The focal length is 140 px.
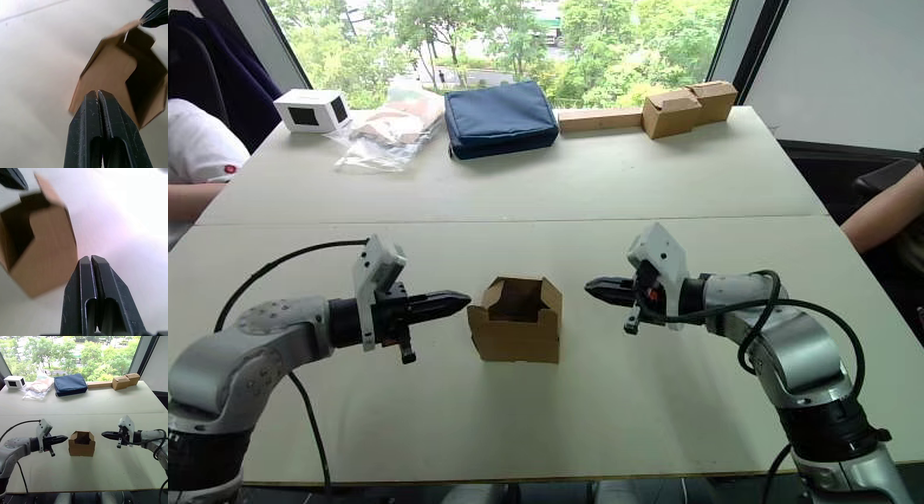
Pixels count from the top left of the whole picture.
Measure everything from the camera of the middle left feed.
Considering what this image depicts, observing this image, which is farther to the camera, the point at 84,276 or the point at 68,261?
the point at 68,261

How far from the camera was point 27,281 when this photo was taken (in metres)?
0.137

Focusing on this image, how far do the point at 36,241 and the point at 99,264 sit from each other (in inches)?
2.42

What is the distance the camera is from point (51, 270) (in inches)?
5.71

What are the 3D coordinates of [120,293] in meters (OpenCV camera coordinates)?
(0.017, 0.019, 0.063)

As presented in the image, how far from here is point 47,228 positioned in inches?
4.41

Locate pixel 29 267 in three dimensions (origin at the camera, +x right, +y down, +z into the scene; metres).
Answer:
(-0.051, 0.014, 0.126)

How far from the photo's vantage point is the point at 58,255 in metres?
0.135

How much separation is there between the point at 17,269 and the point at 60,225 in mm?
56

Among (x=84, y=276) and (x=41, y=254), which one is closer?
(x=84, y=276)

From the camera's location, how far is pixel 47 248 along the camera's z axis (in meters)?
0.123

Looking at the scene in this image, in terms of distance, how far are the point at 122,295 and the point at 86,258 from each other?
0.113 feet

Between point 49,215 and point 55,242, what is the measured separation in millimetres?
26

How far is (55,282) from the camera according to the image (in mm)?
160

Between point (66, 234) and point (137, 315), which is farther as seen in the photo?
point (66, 234)

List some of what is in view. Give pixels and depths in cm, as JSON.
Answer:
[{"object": "box", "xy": [33, 248], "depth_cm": 11.4}]

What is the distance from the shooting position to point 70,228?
124 mm

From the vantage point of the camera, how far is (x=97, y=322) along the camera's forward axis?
6.5 cm
